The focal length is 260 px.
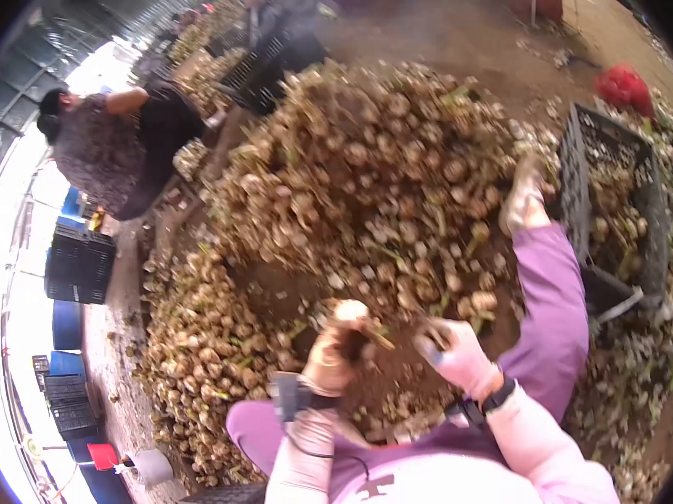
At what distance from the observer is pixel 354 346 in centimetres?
34.4

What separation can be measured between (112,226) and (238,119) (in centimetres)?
114.1

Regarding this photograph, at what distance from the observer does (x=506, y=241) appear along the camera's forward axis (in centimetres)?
55.9

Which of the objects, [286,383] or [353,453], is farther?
[353,453]

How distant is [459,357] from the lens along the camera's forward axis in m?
0.274

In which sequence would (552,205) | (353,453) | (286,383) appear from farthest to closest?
(552,205) → (353,453) → (286,383)

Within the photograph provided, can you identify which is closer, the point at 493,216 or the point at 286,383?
the point at 286,383

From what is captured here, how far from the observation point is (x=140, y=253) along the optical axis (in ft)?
3.752

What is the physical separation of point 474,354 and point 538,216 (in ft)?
1.255

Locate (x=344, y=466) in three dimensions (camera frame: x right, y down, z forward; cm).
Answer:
(1.4, 36.5, 32.8)

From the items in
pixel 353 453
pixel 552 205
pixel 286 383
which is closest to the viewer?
pixel 286 383

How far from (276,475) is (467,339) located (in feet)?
1.107

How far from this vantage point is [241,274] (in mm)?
859

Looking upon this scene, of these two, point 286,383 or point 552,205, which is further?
point 552,205

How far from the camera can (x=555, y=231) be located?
0.391 m

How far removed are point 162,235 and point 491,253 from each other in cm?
138.8

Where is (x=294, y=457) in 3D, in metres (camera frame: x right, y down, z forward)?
(-0.060, 0.293, 0.280)

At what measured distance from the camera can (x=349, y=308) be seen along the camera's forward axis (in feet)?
1.110

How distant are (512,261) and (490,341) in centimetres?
20.6

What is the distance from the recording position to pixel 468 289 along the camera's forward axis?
564 mm

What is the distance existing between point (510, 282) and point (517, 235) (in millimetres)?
131

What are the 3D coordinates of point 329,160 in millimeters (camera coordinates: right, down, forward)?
(-17, -217, 584)

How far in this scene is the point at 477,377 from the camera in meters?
0.259
